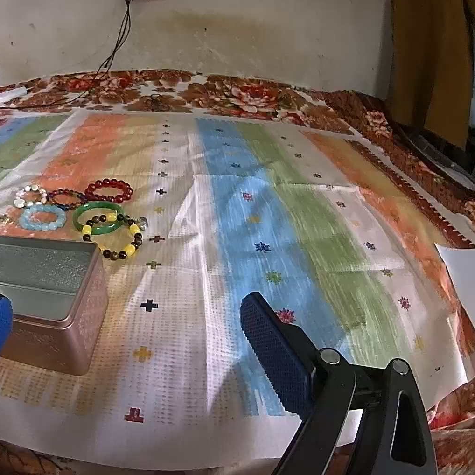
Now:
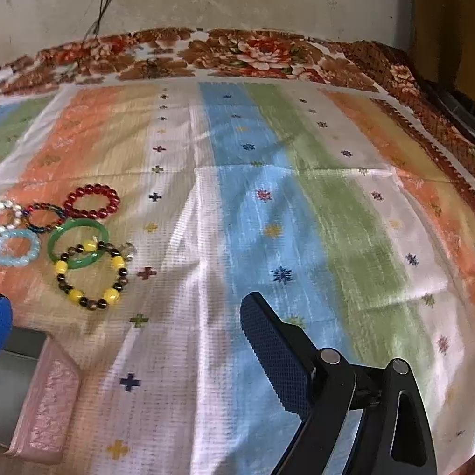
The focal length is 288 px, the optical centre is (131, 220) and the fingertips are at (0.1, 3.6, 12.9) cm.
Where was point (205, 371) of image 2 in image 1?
[208, 300]
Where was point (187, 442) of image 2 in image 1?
[201, 347]
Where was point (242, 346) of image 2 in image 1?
[235, 286]
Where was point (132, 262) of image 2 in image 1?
[145, 231]
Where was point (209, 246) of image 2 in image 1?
[204, 225]
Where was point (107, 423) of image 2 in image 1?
[132, 334]
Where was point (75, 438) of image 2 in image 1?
[103, 347]
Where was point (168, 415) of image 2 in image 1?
[183, 327]
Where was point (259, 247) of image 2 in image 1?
[243, 229]
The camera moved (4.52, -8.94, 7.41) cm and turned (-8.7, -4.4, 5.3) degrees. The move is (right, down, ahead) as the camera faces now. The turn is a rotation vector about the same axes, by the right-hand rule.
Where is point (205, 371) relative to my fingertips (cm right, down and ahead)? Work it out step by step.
Same point in image 1: (208, 300)
Lens distortion: too large to triangulate
Depth by eye ≈ 19.9 cm
Right of the camera ≈ 5.8 cm
Down from the camera ≈ 11.9 cm
Offset = (right, down, depth) − fingertips = (5.8, 11.9, 19.9) − (0.1, 3.6, 12.9) = (5.7, 8.3, 7.0) cm
Between the fingers? no
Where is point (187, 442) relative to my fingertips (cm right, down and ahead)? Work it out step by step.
Same point in image 1: (201, 347)
Lens distortion: too large to triangulate
Depth by eye ≈ 15.6 cm
Right of the camera ≈ 4.0 cm
Down from the camera ≈ 15.7 cm
Offset = (right, down, depth) − fingertips = (4.0, 15.7, 15.6) − (0.1, 3.6, 12.9) = (3.9, 12.1, 2.7) cm
Between the fingers? no
